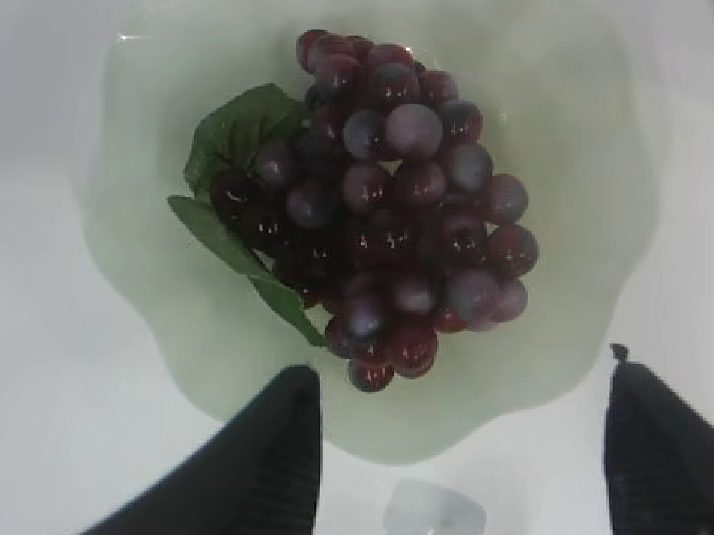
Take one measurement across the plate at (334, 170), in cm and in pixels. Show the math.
Physical span ≈ 21.4 cm
Endpoints: (103, 130), (652, 226)
Apparent span = sqrt((652 - 103)^2 + (226 - 130)^2) = 557 px
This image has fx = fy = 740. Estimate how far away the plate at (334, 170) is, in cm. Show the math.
Depth = focal length * physical span / apparent span = 740 * 21.4 / 557 = 28.4 cm
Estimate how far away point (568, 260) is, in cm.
30.5
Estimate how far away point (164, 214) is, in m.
0.286
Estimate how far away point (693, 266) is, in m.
0.354
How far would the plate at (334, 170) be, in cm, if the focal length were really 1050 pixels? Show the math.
Depth = focal length * physical span / apparent span = 1050 * 21.4 / 557 = 40.3 cm
